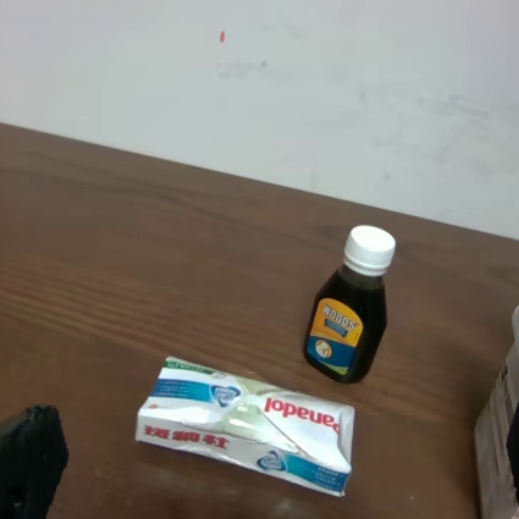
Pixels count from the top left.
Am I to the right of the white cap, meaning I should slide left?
no
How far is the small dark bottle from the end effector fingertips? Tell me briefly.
approx 8.8 inches
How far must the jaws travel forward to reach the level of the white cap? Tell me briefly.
7.6 inches more.
